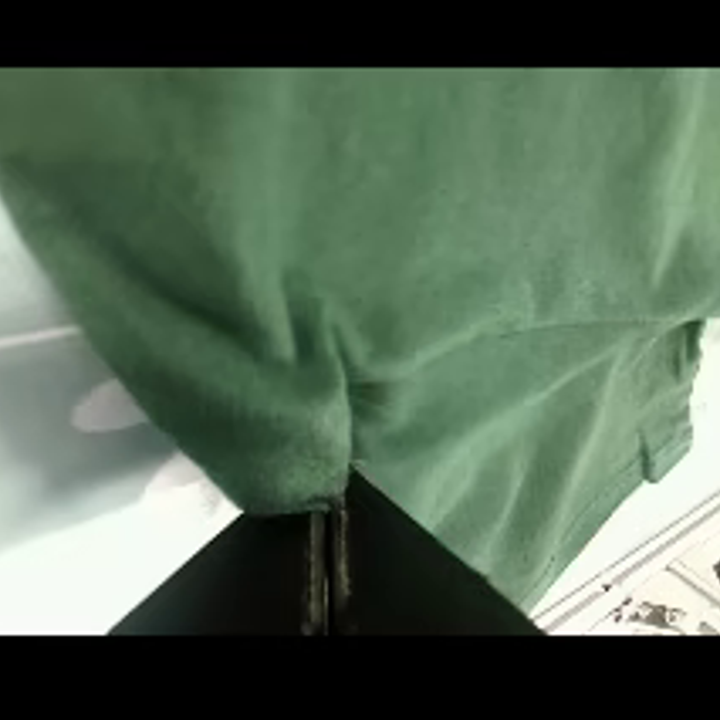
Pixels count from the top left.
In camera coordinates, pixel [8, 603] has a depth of 0.140 meters.
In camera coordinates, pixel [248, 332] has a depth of 0.122 meters.
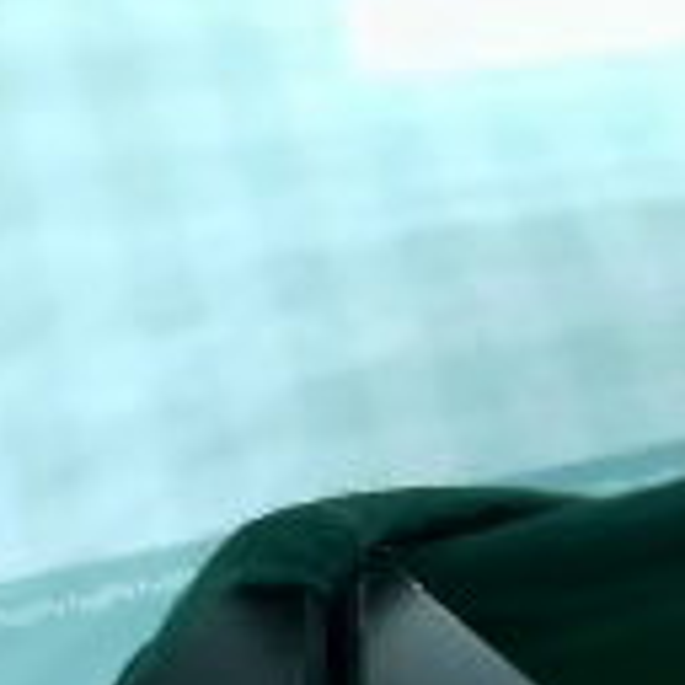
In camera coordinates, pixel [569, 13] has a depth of 0.819 meters.
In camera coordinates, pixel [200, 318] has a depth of 0.693 meters.
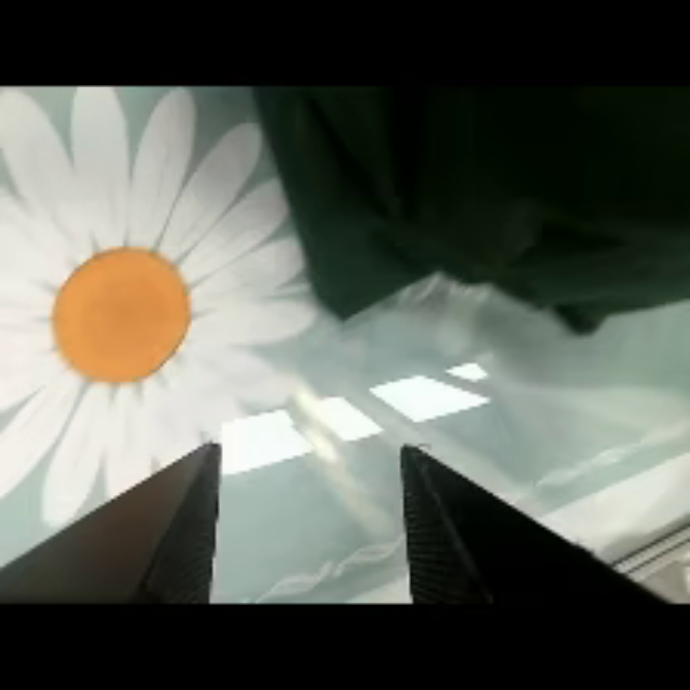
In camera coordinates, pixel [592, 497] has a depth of 0.371 meters.
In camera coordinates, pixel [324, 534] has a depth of 0.278 meters.
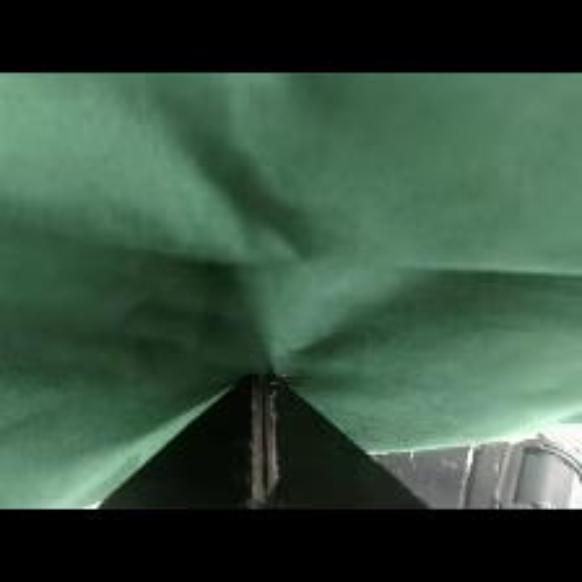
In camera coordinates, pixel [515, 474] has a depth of 0.402 meters.
